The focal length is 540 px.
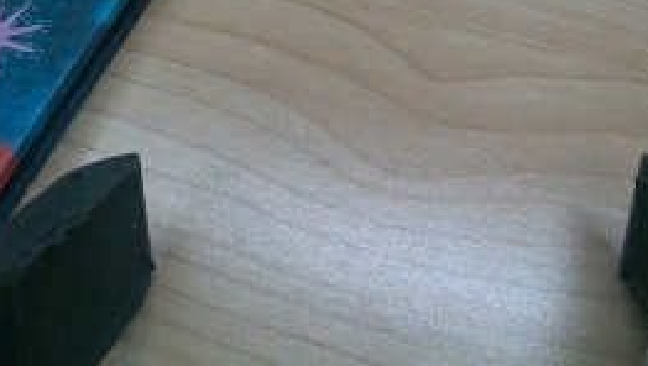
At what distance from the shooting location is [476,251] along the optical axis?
0.10 m

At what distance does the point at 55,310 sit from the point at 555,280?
0.08 metres

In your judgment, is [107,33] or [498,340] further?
[107,33]

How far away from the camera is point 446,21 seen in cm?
12.5

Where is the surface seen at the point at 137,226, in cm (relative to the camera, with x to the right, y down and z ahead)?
(-2.9, 0.7, 8.4)

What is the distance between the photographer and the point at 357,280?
10.1cm

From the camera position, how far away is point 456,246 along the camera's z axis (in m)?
0.10

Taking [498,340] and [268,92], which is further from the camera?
[268,92]

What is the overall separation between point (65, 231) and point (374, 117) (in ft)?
0.22

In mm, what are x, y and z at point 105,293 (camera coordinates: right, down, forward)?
(-30, 15, 75)

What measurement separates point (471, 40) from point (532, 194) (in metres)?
0.04

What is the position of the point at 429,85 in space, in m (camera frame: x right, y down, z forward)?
(0.023, -0.022, 0.118)

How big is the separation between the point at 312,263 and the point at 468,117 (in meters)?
0.05

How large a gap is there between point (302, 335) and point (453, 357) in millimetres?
27

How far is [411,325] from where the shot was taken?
9.8 cm

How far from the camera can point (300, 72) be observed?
0.394 feet

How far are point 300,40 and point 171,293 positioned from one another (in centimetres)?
6.2

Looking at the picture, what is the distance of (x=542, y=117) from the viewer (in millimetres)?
114

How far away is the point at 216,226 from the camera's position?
10.6 cm

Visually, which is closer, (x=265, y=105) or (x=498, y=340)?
(x=498, y=340)

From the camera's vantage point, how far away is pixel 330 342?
97 mm
